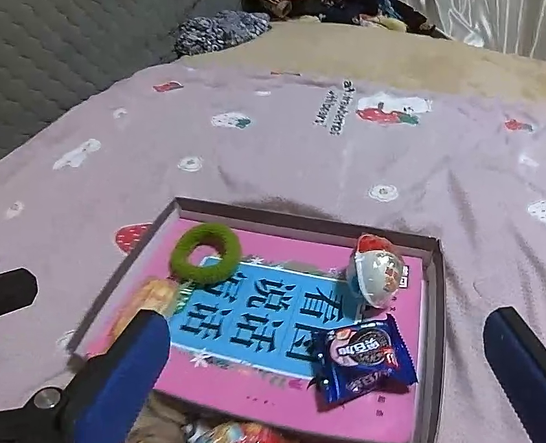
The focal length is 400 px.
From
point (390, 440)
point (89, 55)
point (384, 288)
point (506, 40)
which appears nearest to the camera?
point (390, 440)

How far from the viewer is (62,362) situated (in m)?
0.316

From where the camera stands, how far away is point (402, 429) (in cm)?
25.9

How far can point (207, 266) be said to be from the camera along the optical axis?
38.7 centimetres

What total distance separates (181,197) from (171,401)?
9.92 inches

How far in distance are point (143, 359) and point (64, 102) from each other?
89.5cm

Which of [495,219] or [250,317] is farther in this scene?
[495,219]

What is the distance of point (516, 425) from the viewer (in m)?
0.239

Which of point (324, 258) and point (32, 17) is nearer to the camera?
point (324, 258)

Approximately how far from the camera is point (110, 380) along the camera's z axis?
83 millimetres

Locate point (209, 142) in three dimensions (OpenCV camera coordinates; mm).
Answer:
(-99, -120, 602)

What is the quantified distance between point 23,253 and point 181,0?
105.3 centimetres

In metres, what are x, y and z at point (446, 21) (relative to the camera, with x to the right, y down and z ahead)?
(0.978, -1.167, 1.935)

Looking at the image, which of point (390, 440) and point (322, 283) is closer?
point (390, 440)

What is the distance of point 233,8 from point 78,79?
3.006 ft

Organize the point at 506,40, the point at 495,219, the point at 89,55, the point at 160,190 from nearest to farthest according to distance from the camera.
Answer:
the point at 495,219 → the point at 160,190 → the point at 89,55 → the point at 506,40

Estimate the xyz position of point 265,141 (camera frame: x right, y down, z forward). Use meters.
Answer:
(-0.013, -0.121, 0.600)

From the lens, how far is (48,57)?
73.9 cm

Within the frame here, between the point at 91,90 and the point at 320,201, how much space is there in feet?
2.369

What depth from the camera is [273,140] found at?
0.605 meters

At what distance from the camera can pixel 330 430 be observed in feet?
0.877

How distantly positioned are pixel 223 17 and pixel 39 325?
1.278m

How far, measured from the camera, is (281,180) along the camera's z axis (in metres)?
0.512
